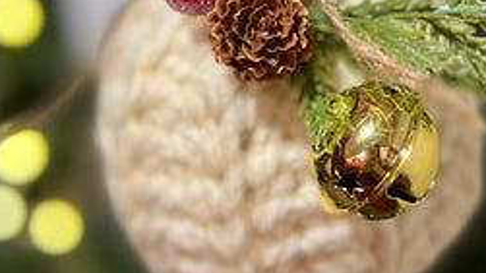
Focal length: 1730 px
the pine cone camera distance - 33.6 cm.
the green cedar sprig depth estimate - 33.2 cm.
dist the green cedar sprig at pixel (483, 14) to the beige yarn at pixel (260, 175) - 5.7 cm.
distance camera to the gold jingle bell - 32.5 cm.
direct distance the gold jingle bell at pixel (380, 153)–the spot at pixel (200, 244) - 5.5 cm.
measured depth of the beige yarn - 35.0 cm.
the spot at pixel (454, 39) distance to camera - 33.4 cm.
